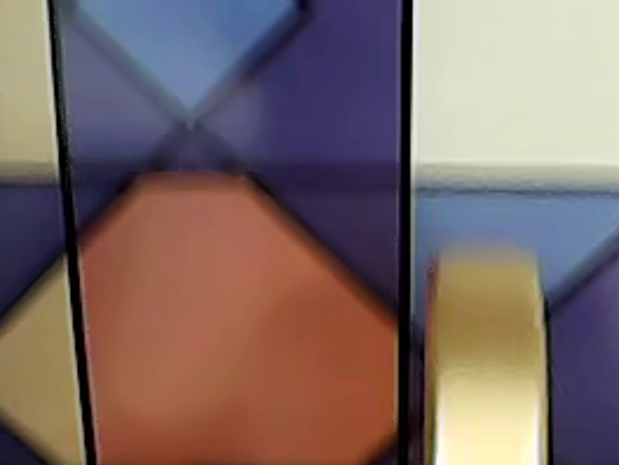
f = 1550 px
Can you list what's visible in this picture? Purple, blue, orange and tan geometric pattern, shiny gold rounded object, cream surface, thin black lines
Which one's nearer, the spot at 491,395 or the spot at 488,66? Return JSON. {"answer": "spot at 491,395"}
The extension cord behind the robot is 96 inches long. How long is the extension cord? 96 inches
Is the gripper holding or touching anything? No gripper can be clearly made out, so it's not possible to tell whether it is holding anything.
What's the as-the-crow-flies distance from the spot at 162,135 to the spot at 491,395, in centimeters? Round it. Return JSON. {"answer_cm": 9}
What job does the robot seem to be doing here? Unclear from this close-up view
